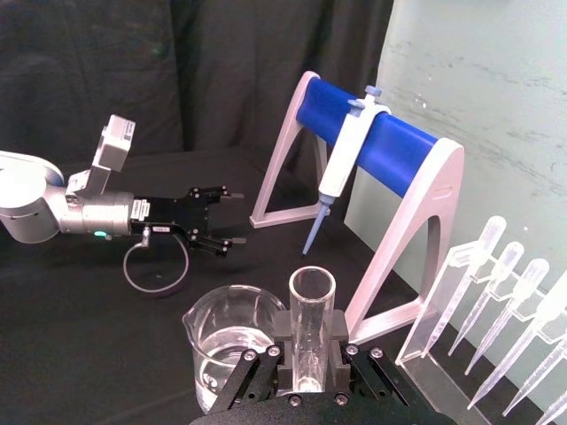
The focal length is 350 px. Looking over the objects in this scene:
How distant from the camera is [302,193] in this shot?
2.542 feet

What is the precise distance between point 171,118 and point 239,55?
215 millimetres

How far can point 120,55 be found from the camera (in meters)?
0.70

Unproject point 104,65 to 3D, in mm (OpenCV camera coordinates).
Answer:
(-361, -300, 699)

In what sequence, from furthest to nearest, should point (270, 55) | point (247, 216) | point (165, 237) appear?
point (270, 55), point (247, 216), point (165, 237)

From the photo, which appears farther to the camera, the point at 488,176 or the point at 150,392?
the point at 488,176

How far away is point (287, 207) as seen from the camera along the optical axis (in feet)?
2.38

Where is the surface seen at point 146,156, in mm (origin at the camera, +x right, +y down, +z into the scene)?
(-329, -138, 839)

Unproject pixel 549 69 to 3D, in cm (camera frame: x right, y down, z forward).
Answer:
(45.1, -24.3, 58.4)

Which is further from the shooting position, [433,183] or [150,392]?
[150,392]

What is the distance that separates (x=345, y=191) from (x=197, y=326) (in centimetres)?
79.0

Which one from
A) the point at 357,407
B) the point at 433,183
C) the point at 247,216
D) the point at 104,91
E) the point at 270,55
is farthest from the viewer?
the point at 270,55

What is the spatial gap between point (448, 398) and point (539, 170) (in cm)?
45.6

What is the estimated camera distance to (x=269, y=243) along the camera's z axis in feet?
2.03

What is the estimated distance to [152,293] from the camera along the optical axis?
0.49 metres

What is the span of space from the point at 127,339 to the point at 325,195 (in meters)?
0.31

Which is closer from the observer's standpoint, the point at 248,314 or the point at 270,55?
the point at 248,314

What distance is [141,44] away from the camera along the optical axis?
0.70m

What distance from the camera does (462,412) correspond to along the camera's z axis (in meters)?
0.39

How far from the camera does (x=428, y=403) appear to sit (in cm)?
39.9

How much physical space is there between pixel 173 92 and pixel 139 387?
0.62 metres

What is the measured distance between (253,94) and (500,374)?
0.76 m

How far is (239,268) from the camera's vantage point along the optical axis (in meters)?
0.56
